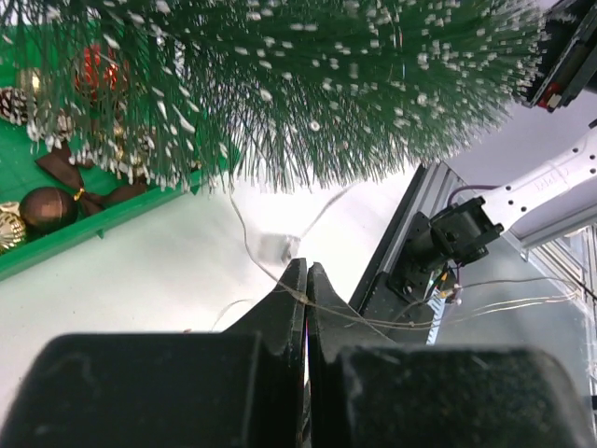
Left or right: which way must the jaws travel to line up with the gold ball at pixel (13, 232)? Answer: left
Is the target, the dull brown ball at pixel (48, 209), left or right of where the fingers are? Answer: left
Give the depth of the gold ball at pixel (13, 232) relative to the camera. Answer: approx. 329 mm
